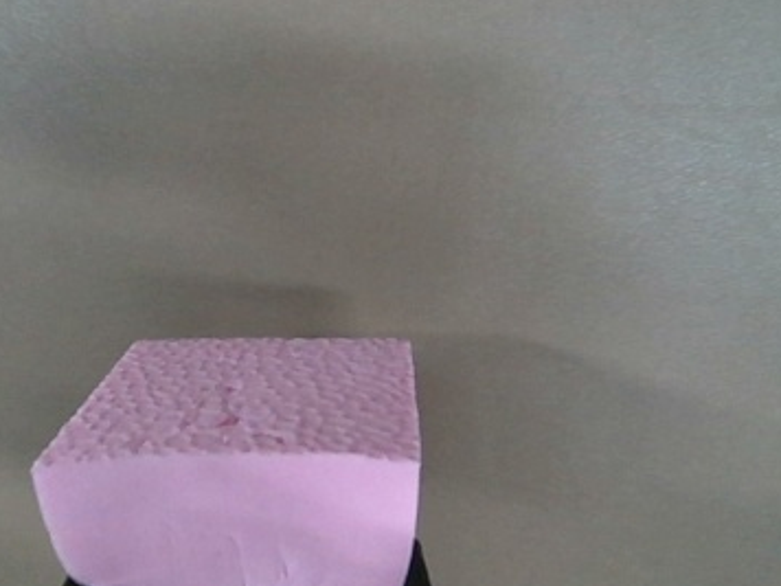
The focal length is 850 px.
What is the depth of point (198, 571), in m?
0.13
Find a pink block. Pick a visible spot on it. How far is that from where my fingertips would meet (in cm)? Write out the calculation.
Where the fingertips would meet: at (252, 580), depth ≈ 16.4 cm
Pink block: at (227, 488), depth ≈ 12.6 cm
Ahead = object depth − fingertip depth = 12.6 − 16.4 = -3.8 cm
Right of the fingertips ≈ -0.1 cm
Down from the fingertips ≈ -2.8 cm
Total distance = √(ahead² + right² + down²) = √((-3.8)² + (-0.1)² + (-2.8)²) = 4.7 cm
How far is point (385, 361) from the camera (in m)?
0.17
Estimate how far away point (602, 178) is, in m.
0.21
